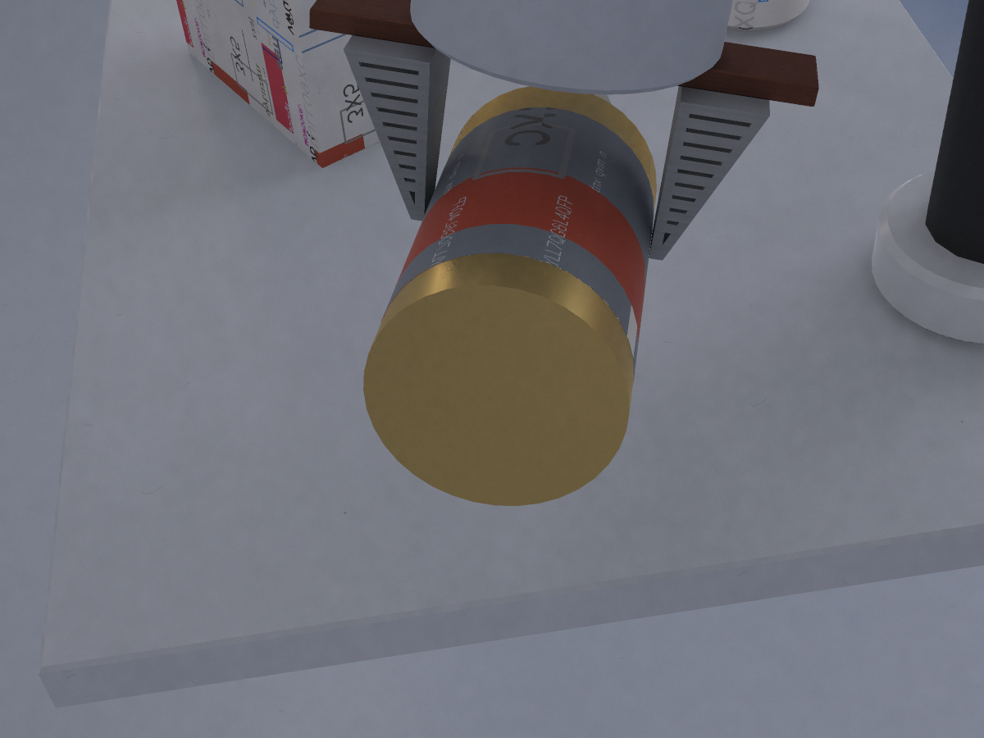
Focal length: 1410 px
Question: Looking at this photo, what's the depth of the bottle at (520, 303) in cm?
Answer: about 32.4 centimeters

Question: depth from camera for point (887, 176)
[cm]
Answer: about 78.6 centimeters

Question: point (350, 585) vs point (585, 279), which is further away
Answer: point (350, 585)

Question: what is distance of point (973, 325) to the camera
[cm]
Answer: about 67.6 centimeters

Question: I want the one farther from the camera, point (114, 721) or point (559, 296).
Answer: point (114, 721)

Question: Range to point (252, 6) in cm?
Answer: about 79.5 centimeters

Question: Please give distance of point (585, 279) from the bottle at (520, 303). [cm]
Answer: about 2.2 centimeters

